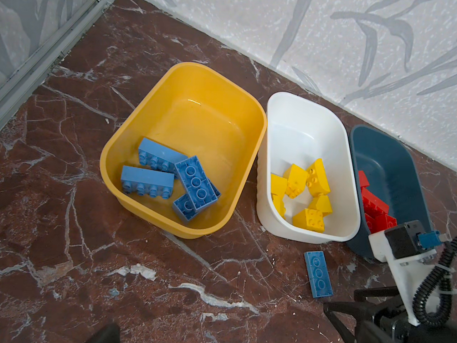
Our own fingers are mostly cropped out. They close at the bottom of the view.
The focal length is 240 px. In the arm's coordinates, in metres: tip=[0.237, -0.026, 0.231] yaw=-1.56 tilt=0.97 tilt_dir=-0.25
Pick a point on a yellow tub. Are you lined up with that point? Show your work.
Yellow tub: at (201, 110)
Spot straight below the gripper: (169, 332)
Error right in the picture: about 0.015 m
Error up in the picture: about 0.324 m
Picture right, in the arm's axes = (cos(yaw), sin(yaw)) = (cos(-1.56), sin(-1.56)) = (0.011, -1.000)
Picture up, in the arm's axes = (-sin(yaw), cos(yaw)) = (1.000, 0.011)
Move = error right * picture right + error up * picture up = 0.015 * (0.011, -1.000) + 0.324 * (1.000, 0.011) = (0.324, -0.011) m
Goal = tip + move = (0.237, -0.026) + (0.324, -0.011) = (0.561, -0.037) m
Length of the move = sqrt(0.324^2 + (-0.011)^2) = 0.324 m
Lined up (within 0.02 m)? 0.324 >= 0.02, so no
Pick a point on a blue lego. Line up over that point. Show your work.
Blue lego: at (318, 274)
Spot straight below the gripper: (169, 332)
Error right in the picture: about 0.218 m
Error up in the picture: about 0.073 m
Picture right, in the arm's axes = (cos(yaw), sin(yaw)) = (cos(-1.56), sin(-1.56)) = (0.011, -1.000)
Picture up, in the arm's axes = (-sin(yaw), cos(yaw)) = (1.000, 0.011)
Move = error right * picture right + error up * picture up = 0.218 * (0.011, -1.000) + 0.073 * (1.000, 0.011) = (0.075, -0.217) m
Goal = tip + move = (0.237, -0.026) + (0.075, -0.217) = (0.312, -0.243) m
Length of the move = sqrt(0.075^2 + (-0.217)^2) = 0.230 m
Lined up before moving (within 0.02 m)? 0.230 >= 0.02, so no
